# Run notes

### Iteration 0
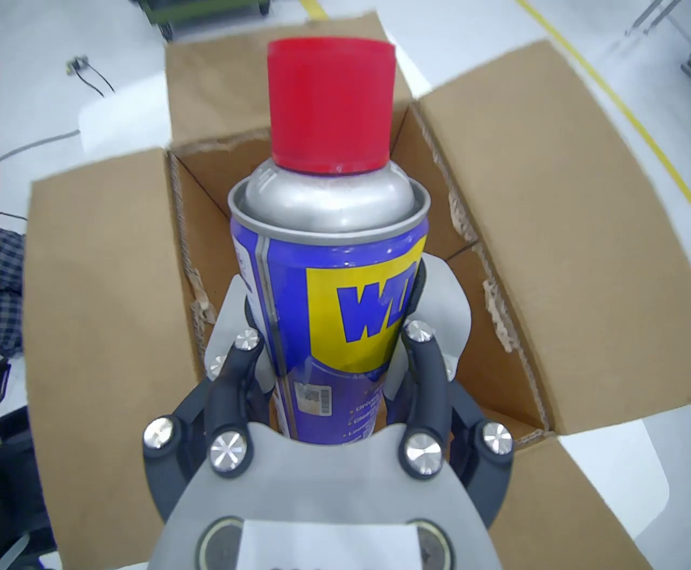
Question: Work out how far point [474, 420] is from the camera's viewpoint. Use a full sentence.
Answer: The camera's distance to point [474, 420] comes out to 75 millimetres.


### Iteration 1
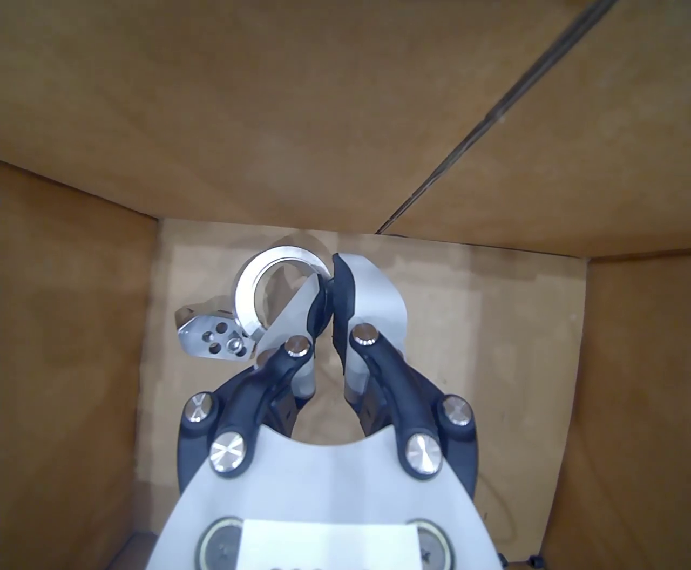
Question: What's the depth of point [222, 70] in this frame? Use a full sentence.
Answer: The distance between the lens and point [222, 70] is 41 millimetres.

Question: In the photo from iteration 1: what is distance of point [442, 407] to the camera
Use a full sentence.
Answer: Point [442, 407] is at a depth of 67 millimetres.


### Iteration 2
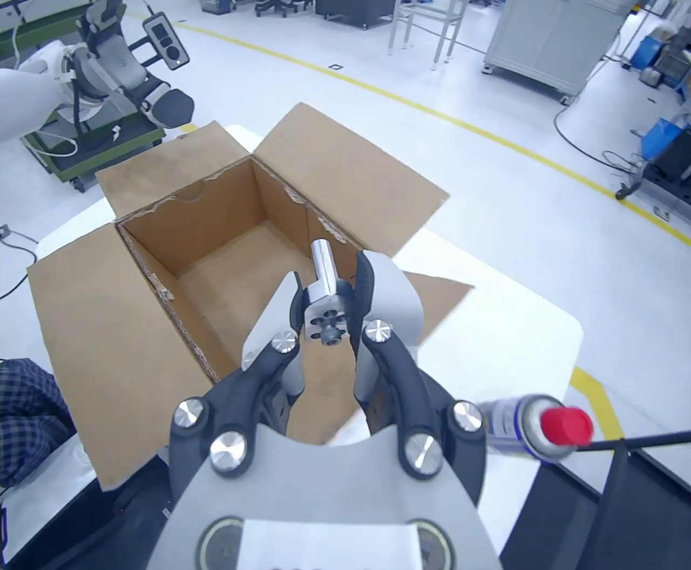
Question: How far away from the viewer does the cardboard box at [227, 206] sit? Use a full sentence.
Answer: The cardboard box at [227, 206] sits 454 millimetres from the camera.

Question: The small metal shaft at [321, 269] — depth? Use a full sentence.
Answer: The image puts the small metal shaft at [321, 269] at a depth of 120 millimetres.

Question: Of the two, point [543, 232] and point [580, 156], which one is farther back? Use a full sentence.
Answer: Between point [543, 232] and point [580, 156], the greater distance from the camera belongs to point [580, 156].

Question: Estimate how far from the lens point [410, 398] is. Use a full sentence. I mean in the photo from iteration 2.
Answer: Along the camera's viewing axis, point [410, 398] is 69 millimetres out.

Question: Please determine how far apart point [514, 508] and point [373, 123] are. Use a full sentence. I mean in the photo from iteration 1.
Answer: The vector from point [514, 508] to point [373, 123] has a length of 252 millimetres.

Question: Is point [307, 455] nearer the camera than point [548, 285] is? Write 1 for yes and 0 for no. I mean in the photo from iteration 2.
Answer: 1

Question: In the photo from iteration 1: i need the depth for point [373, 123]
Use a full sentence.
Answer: The estimated depth of point [373, 123] from the camera is 54 millimetres.

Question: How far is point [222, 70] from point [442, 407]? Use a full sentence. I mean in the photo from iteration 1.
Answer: The distance from point [222, 70] to point [442, 407] is 89 millimetres.

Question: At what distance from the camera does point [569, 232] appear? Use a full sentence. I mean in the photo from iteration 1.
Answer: The camera is separated from point [569, 232] by 117 millimetres.

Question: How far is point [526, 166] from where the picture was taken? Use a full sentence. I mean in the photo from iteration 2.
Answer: The z-distance from the camera to point [526, 166] is 1831 millimetres.

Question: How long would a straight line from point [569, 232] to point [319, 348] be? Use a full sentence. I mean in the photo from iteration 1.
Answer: The direct distance between point [569, 232] and point [319, 348] works out to 148 millimetres.

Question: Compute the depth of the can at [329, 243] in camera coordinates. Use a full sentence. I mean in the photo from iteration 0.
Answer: The distance from the camera to the can at [329, 243] is 64 millimetres.

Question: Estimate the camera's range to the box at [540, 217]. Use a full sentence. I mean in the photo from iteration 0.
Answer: The box at [540, 217] has a depth from the camera of 189 millimetres.

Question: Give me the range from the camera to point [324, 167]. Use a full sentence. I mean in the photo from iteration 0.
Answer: The range from the camera to point [324, 167] is 66 millimetres.

